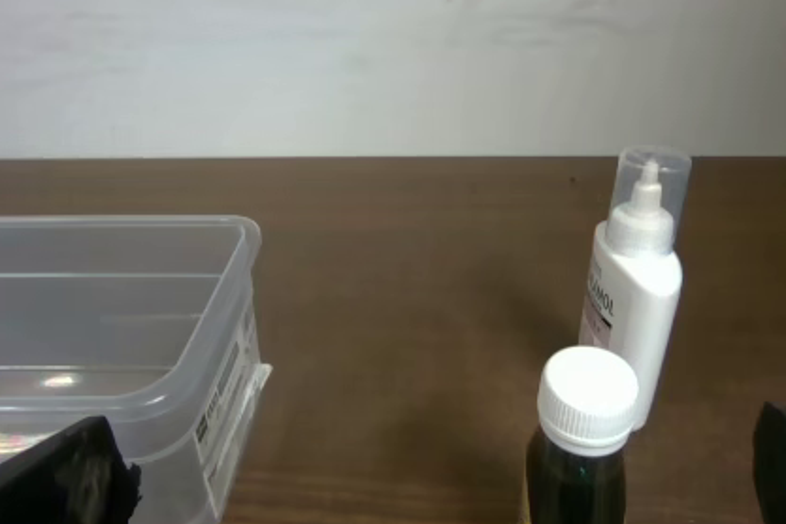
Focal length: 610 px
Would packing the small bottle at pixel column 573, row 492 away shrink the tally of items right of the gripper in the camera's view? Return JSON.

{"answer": "yes"}

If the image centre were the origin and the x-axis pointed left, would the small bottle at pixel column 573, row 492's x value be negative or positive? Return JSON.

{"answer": "negative"}

